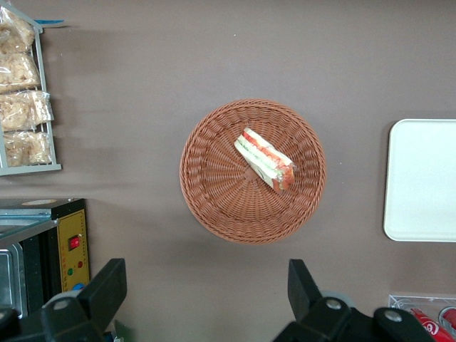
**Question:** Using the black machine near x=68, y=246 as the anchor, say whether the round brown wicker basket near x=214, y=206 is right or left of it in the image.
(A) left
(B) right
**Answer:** (B)

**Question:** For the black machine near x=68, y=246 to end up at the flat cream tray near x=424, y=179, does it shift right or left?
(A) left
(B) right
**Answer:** (B)

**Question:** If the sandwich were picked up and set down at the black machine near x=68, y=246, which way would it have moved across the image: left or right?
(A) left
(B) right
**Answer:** (A)

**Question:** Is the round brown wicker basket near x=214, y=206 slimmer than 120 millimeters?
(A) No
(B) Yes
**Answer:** (A)

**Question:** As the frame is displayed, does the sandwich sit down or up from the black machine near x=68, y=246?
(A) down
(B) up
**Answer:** (B)

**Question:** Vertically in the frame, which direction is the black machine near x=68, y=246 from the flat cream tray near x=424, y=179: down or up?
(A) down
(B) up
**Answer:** (A)

